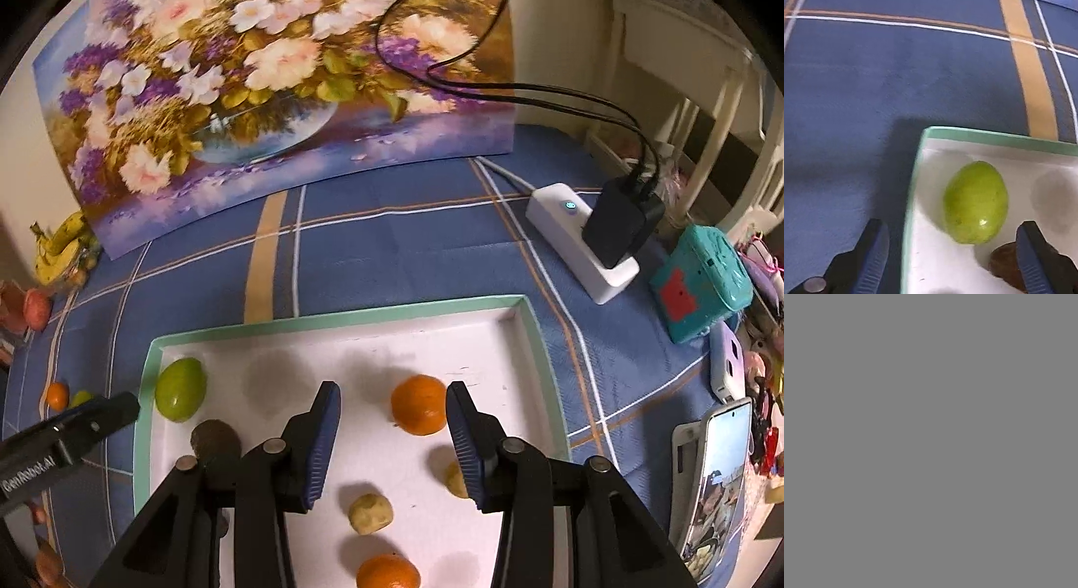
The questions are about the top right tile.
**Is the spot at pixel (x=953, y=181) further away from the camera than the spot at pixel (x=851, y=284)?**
yes

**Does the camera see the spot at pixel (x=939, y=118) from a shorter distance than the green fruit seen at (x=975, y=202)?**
no

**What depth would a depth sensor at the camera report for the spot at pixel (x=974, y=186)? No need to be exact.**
17 cm

